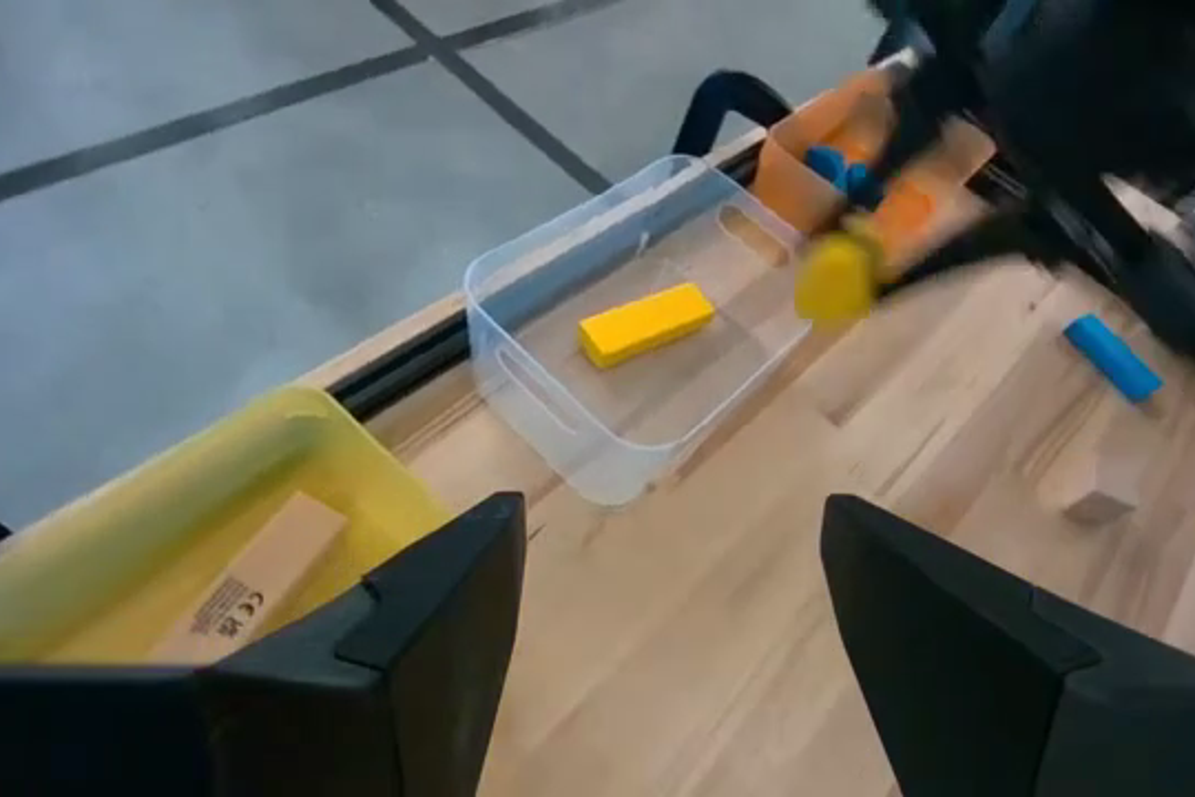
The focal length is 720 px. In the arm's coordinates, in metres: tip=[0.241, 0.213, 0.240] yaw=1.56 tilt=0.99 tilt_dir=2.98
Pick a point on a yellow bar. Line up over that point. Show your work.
Yellow bar: at (647, 326)
Spot straight below the gripper: (522, 781)
Error right in the image ≈ 0.054 m
Error up in the image ≈ 0.255 m
Image right, in the arm's axes = (cos(yaw), sin(yaw)) = (cos(1.56), sin(1.56)) = (0.011, 1.000)
Image up, in the arm's axes = (-sin(yaw), cos(yaw)) = (-1.000, 0.011)
Move = error right * image right + error up * image up = 0.054 * (0.011, 1.000) + 0.255 * (-1.000, 0.011) = (-0.254, 0.057) m
Target = tip + move = (0.241, 0.213) + (-0.254, 0.057) = (-0.013, 0.270) m
Length of the move = sqrt((-0.254)^2 + 0.057^2) = 0.260 m
Lined up before the move (within 0.02 m)? 0.260 >= 0.02, so no
